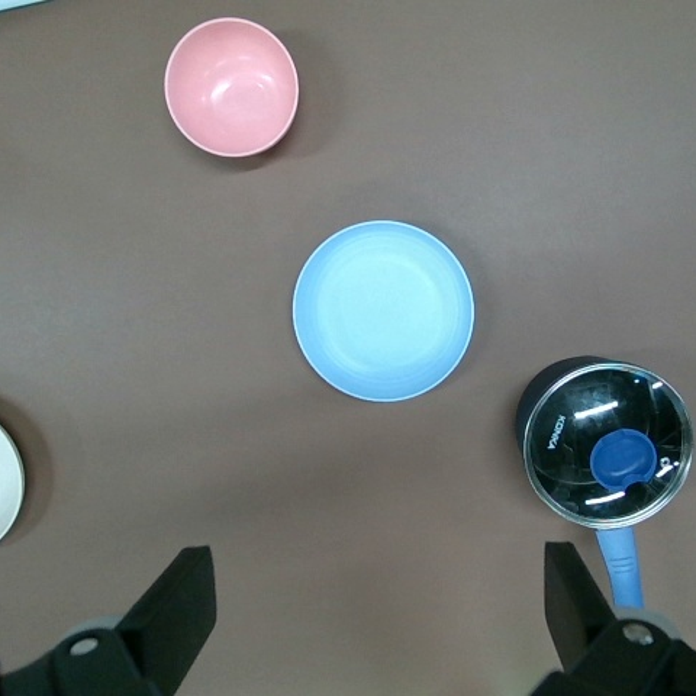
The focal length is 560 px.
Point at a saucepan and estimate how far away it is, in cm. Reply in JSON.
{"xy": [605, 447], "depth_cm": 53.0}
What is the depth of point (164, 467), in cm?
66.4
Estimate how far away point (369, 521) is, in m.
0.67
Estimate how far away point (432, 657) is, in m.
0.69
